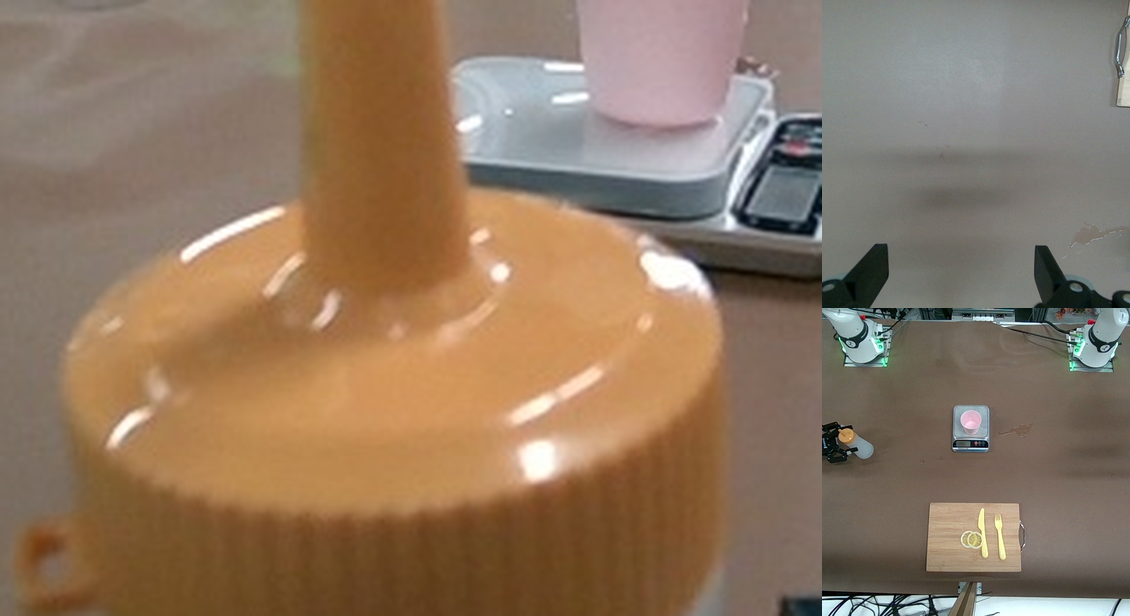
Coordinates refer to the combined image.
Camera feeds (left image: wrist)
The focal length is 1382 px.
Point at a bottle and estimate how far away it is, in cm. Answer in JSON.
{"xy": [400, 472], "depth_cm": 8.5}
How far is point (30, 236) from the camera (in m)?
0.546
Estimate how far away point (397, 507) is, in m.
0.084
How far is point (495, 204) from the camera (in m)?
0.112
